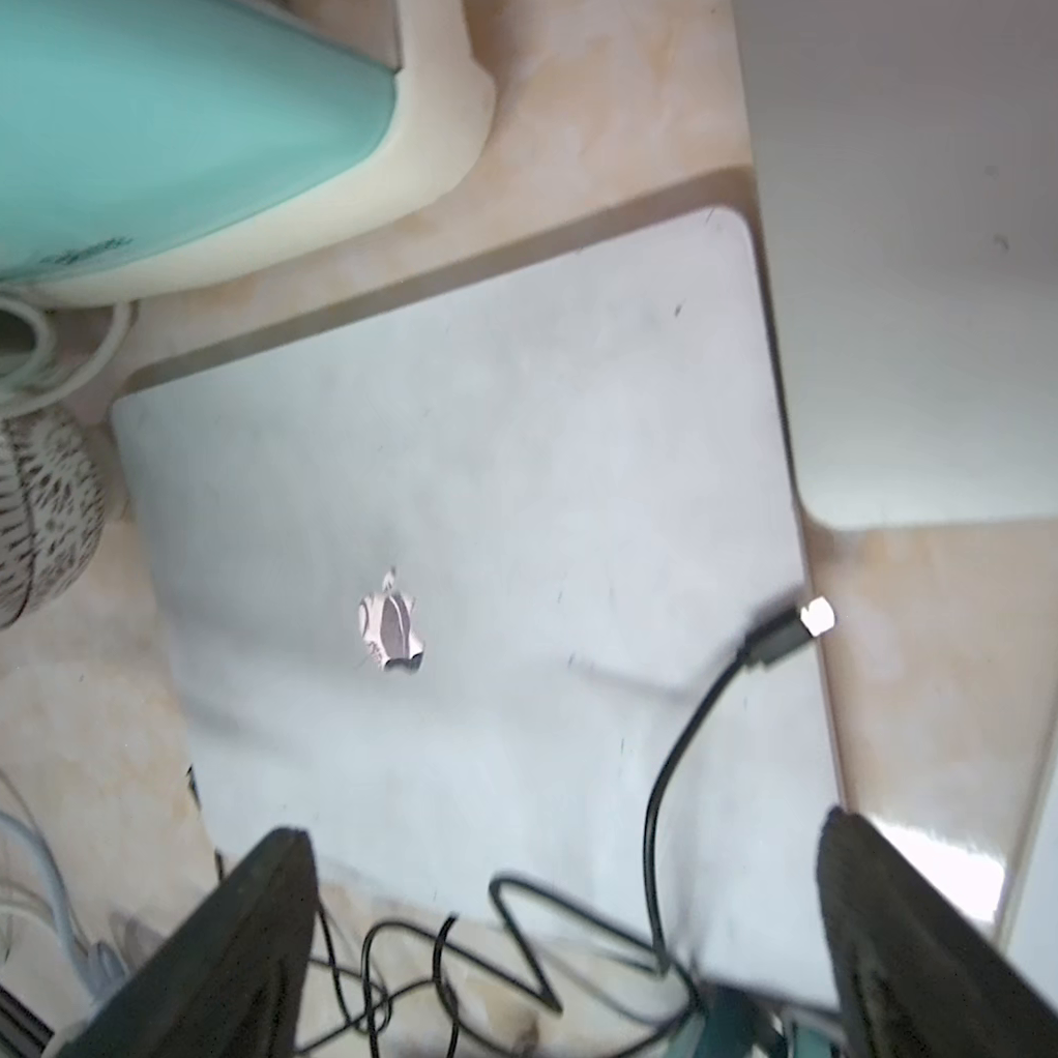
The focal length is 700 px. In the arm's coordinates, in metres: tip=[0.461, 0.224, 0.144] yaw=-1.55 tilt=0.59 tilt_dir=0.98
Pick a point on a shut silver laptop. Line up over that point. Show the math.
Shut silver laptop: at (451, 469)
Spot straight below the gripper: (764, 619)
Gap right in the picture ≈ -0.104 m
Gap up in the picture ≈ 0.031 m
Picture right, in the arm's axes = (cos(yaw), sin(yaw)) = (cos(-1.55), sin(-1.55)) = (0.021, -1.000)
Picture up, in the arm's axes = (-sin(yaw), cos(yaw)) = (1.000, 0.021)
Move = gap right · picture right + gap up · picture up = -0.104 · (0.021, -1.000) + 0.031 · (1.000, 0.021) = (0.029, 0.105) m
Goal = tip + move = (0.461, 0.224) + (0.029, 0.105) = (0.490, 0.329) m
Length of the move = √(0.029² + 0.105²) = 0.109 m
Already lined up (within 0.02 m)? 0.109 ≥ 0.02, so no
